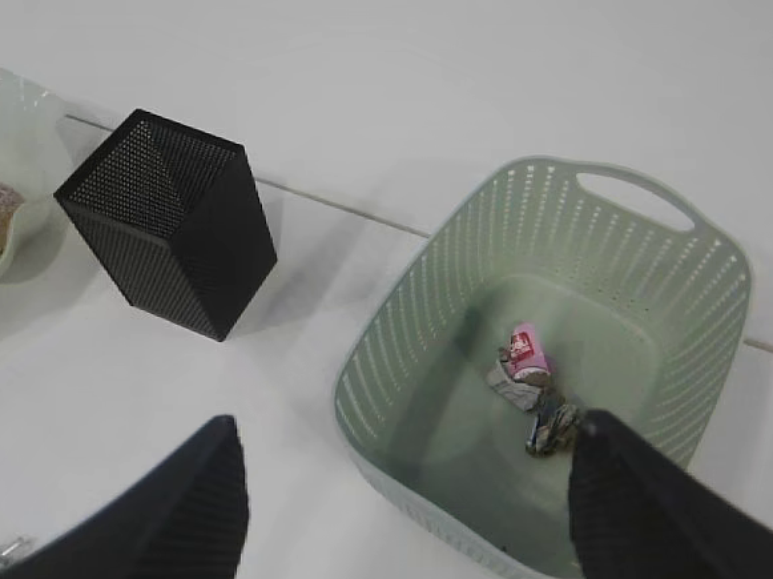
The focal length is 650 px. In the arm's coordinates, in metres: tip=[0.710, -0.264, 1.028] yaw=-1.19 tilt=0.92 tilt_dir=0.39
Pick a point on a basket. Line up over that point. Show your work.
Basket: at (636, 302)
Where the gripper would land: (401, 569)
Gap right in the image ~ 0.149 m
Gap up in the image ~ 0.151 m
Image right, in the arm's axes = (cos(yaw), sin(yaw)) = (cos(-1.19), sin(-1.19)) = (0.372, -0.928)
Image up, in the arm's axes = (-sin(yaw), cos(yaw)) = (0.928, 0.372)
Move = gap right * image right + gap up * image up = 0.149 * (0.372, -0.928) + 0.151 * (0.928, 0.372) = (0.196, -0.082) m
New position = tip + move = (0.710, -0.264) + (0.196, -0.082) = (0.906, -0.346) m
Length of the move = sqrt(0.196**2 + (-0.082)**2) = 0.212 m
Lined up before moving (within 0.02 m)? 0.212 >= 0.02, so no
